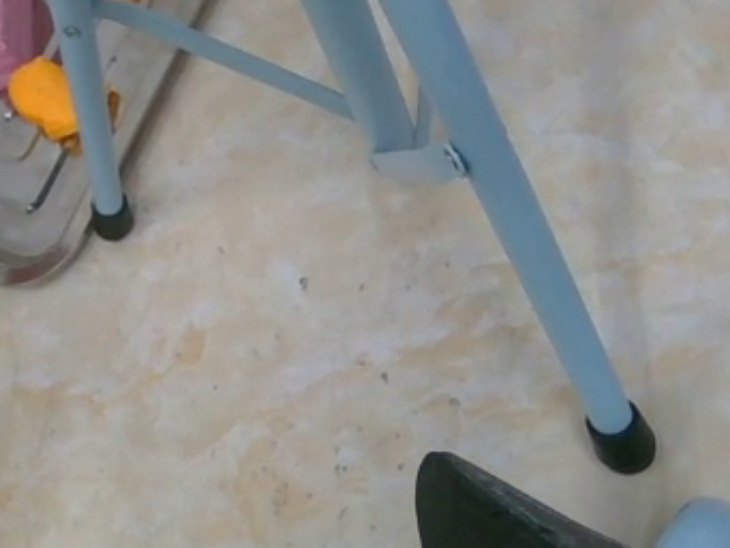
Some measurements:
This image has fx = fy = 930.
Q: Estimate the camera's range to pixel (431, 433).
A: 14.6in
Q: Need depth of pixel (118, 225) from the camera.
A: 16.8in
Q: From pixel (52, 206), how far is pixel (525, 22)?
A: 9.3in
